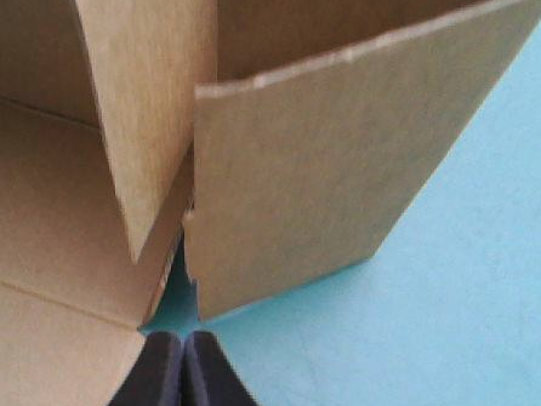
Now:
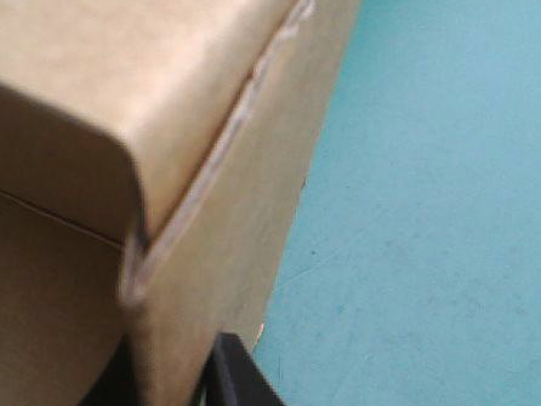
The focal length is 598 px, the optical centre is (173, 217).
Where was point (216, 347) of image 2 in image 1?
on the gripper
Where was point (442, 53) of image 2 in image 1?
out of view
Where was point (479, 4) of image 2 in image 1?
out of view
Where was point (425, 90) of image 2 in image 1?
out of view
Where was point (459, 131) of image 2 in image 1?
out of view
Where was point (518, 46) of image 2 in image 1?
out of view
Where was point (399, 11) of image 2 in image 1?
out of view
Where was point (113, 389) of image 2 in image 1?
on the gripper
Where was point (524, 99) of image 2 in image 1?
out of view
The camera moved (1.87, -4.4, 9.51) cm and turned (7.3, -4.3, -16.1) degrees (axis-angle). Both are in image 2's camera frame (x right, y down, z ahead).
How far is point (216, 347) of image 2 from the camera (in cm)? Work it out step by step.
Same point in image 1: it moves with the camera, so can't triangulate
Estimated depth ≈ 10.9 cm
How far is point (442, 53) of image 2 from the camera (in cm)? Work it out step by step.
Same point in image 1: out of view, so can't triangulate
Estimated depth ≈ 32.2 cm
